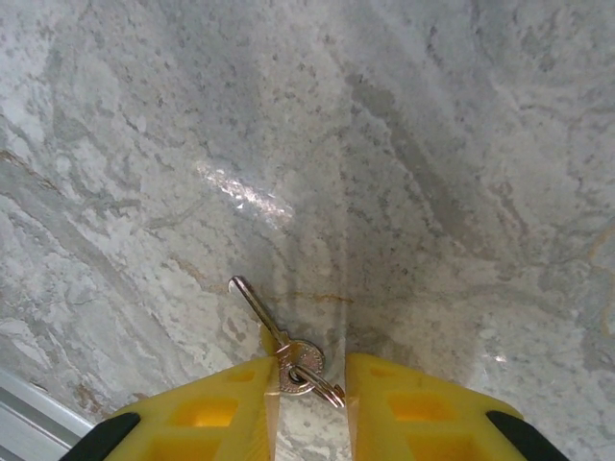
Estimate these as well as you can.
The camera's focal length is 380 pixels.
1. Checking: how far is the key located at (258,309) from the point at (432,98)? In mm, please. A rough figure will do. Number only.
62
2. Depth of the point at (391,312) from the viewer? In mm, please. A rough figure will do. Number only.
87
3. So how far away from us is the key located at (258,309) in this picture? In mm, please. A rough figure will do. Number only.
94
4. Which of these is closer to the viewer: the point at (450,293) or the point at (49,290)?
point at (450,293)
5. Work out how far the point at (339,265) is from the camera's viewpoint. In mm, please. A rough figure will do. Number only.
86
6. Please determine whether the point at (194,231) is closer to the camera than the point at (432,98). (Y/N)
N
